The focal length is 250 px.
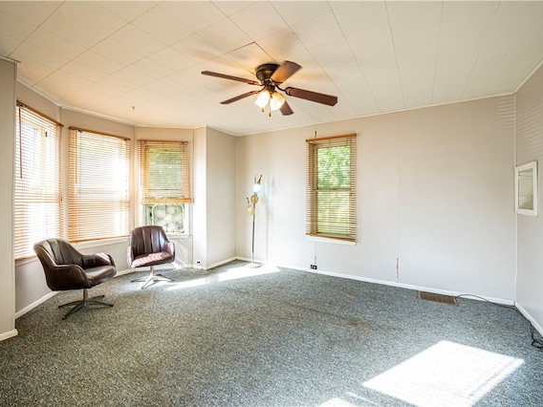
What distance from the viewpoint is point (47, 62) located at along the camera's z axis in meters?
2.50

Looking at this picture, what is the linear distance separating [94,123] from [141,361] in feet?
12.3

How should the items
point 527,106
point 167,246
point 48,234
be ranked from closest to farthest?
point 527,106, point 48,234, point 167,246

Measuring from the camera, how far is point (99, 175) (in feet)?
13.6

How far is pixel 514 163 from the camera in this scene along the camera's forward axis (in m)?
3.08

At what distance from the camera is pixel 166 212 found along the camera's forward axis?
4787mm

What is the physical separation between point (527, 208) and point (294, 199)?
10.4 feet

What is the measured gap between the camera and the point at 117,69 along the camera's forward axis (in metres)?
2.59

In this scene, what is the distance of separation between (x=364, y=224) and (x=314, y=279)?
1.24m

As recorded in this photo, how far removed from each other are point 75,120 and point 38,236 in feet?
5.97

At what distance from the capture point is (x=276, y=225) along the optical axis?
16.3 feet

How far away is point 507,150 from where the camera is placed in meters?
3.14

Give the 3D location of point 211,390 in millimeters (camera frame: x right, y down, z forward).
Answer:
(-429, 1345, 1771)

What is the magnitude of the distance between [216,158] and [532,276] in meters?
4.86

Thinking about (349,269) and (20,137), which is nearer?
(20,137)

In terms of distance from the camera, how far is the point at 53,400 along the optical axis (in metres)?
1.68

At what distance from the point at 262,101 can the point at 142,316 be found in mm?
2769

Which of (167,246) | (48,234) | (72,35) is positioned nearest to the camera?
(72,35)

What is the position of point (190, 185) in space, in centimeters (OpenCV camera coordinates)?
(-158, -35, 482)

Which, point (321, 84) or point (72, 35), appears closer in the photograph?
point (72, 35)

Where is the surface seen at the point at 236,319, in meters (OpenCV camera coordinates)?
(-0.40, 1.33, 2.81)

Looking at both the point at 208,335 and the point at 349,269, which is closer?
the point at 208,335

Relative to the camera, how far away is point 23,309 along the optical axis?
291 centimetres
